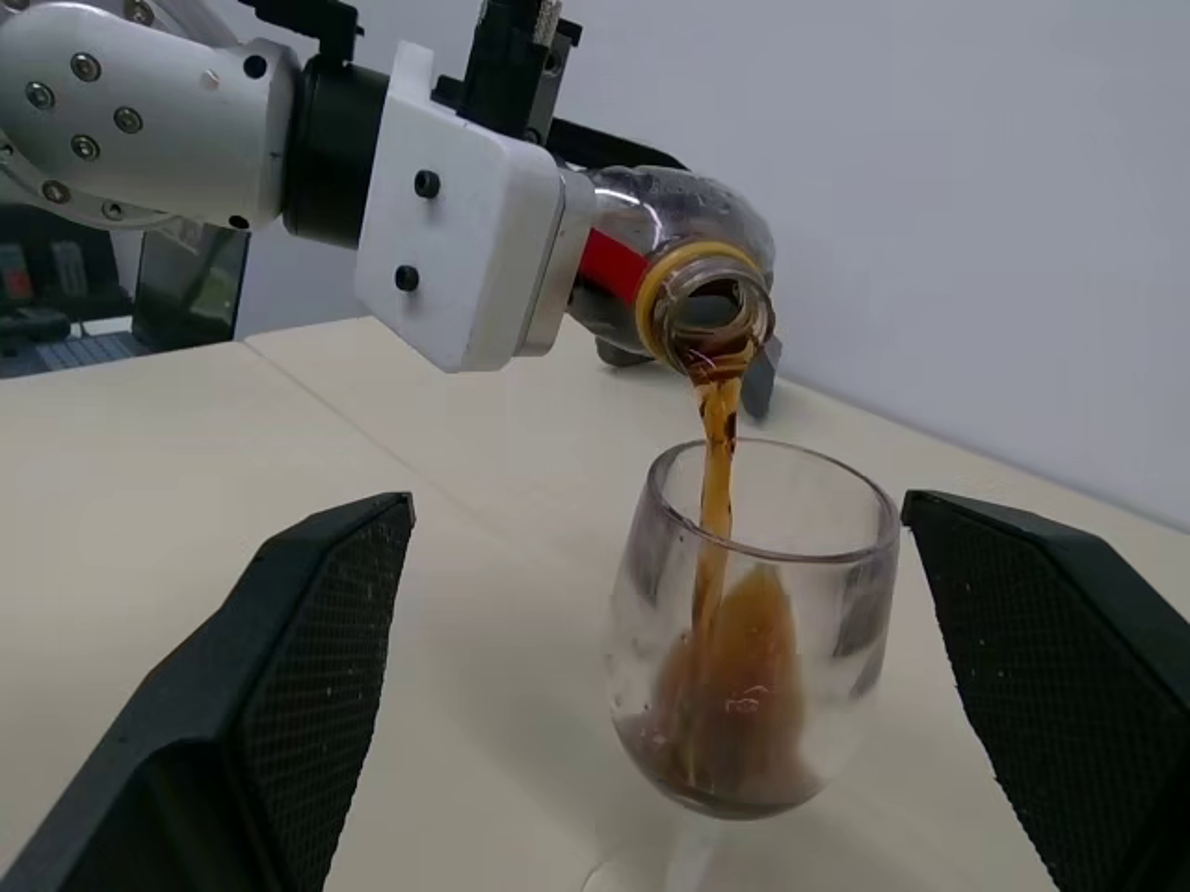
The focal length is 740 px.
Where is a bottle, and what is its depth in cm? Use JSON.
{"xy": [679, 255], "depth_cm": 15.7}
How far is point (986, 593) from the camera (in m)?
0.083
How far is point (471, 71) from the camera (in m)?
0.162
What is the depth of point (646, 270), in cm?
16.0
